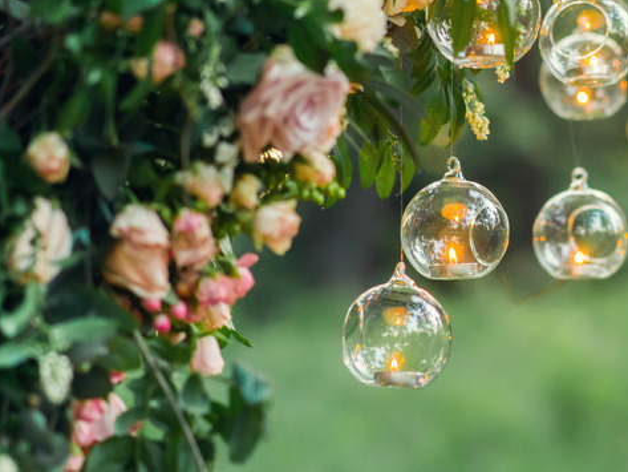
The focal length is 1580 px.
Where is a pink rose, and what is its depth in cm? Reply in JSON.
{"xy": [292, 108], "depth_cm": 104.1}
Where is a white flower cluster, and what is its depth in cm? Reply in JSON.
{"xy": [355, 1], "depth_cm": 106.3}
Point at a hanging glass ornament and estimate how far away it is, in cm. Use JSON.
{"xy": [486, 13], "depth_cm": 127.4}
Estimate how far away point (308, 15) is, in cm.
105.5
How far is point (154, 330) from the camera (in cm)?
110.3
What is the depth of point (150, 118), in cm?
110.3
